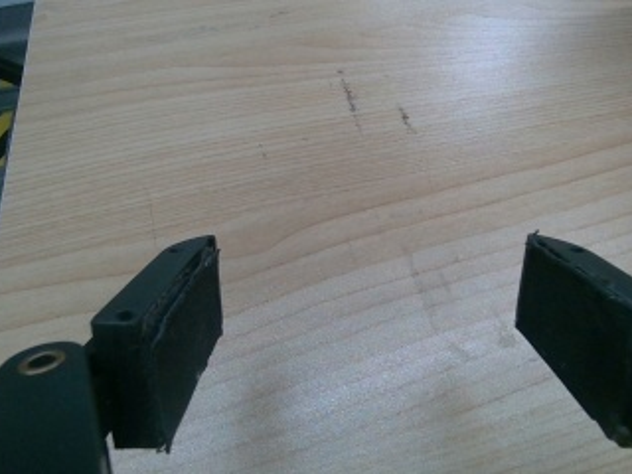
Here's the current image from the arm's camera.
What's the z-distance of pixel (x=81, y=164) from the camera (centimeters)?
around 18.4 centimeters
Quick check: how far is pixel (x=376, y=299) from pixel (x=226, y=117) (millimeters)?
around 109 millimeters
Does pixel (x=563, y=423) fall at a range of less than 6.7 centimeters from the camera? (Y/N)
N
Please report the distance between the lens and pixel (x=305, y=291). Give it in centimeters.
around 15.2 centimeters
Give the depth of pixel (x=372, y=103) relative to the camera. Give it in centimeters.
around 19.8 centimeters
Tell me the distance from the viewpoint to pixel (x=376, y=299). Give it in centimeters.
around 14.9 centimeters
